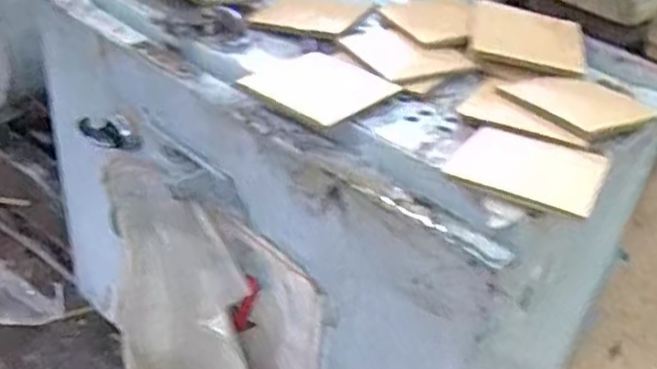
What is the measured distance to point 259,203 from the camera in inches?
16.67

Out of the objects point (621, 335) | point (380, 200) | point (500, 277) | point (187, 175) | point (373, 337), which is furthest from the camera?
point (621, 335)

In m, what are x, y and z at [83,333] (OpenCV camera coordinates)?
(-0.321, 0.196, 0.920)

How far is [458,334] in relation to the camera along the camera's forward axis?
0.337 m

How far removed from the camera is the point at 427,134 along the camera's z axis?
0.378 meters

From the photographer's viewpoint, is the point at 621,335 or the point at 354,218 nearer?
the point at 354,218

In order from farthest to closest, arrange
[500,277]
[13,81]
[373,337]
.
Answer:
[13,81] > [373,337] > [500,277]

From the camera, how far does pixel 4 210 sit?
3.715ft

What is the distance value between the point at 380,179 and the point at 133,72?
20.6cm

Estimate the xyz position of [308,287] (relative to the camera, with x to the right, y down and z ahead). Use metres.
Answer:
(-0.012, 0.062, 0.425)

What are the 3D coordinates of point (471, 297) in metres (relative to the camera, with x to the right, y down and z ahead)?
(0.065, 0.051, 0.321)

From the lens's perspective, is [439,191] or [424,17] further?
[424,17]

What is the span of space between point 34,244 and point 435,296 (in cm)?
89.0

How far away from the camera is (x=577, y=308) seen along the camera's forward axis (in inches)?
19.72

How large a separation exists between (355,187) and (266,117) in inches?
2.75

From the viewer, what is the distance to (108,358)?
0.882m

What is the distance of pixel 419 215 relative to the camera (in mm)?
332

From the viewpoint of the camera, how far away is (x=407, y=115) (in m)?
0.388

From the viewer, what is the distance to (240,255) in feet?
1.536

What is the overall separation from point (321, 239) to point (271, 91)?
0.286ft

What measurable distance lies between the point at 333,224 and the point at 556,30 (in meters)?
0.201

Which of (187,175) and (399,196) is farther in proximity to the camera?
(187,175)

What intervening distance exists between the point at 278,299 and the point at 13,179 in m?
0.792
